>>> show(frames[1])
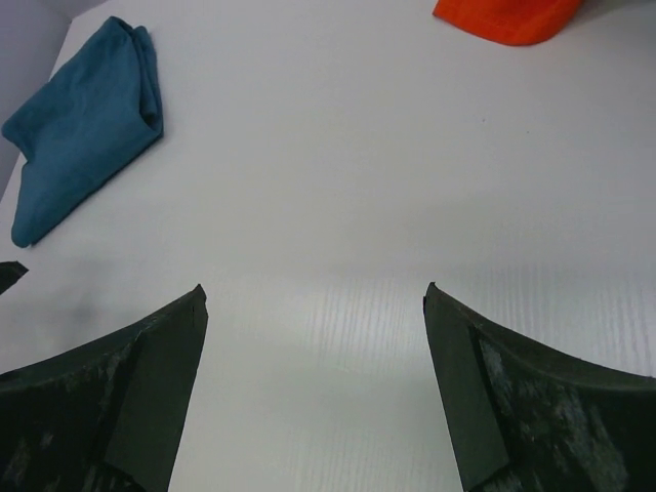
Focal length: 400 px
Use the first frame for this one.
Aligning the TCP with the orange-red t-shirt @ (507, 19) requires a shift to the right.
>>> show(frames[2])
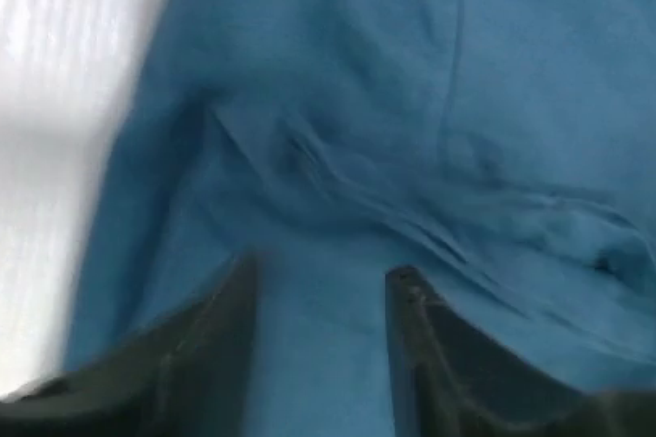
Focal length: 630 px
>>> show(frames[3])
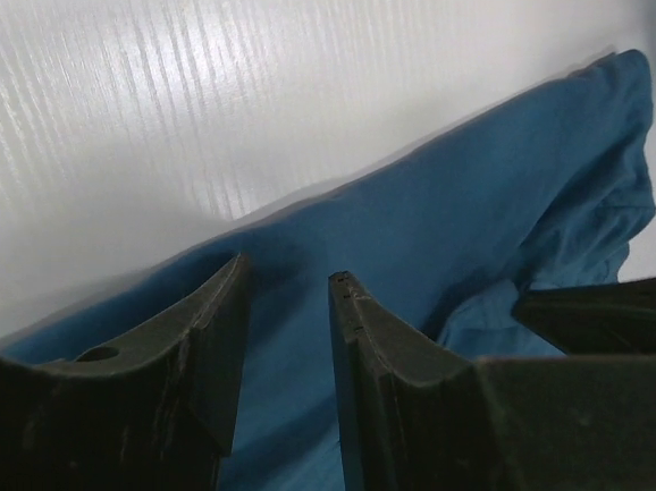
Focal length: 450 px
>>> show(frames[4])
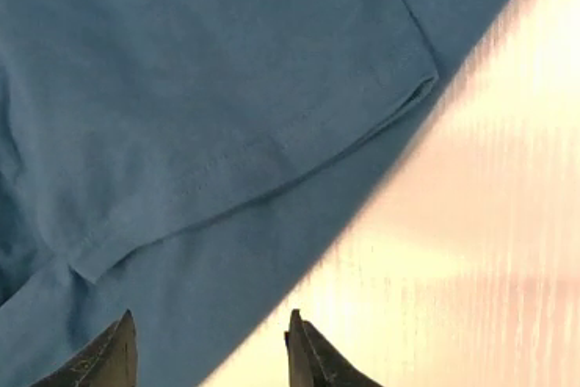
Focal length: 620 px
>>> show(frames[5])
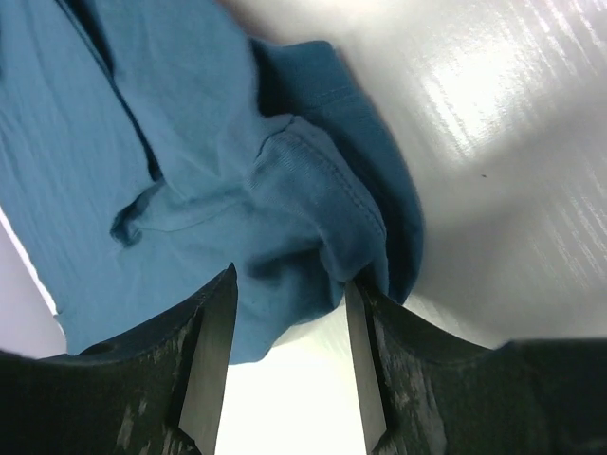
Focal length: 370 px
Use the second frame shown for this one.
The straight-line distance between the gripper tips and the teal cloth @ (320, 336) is 2.7 inches.
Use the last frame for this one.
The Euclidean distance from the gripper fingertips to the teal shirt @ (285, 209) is 1.1 inches.
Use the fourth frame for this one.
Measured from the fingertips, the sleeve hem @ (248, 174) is 4.6 inches away.
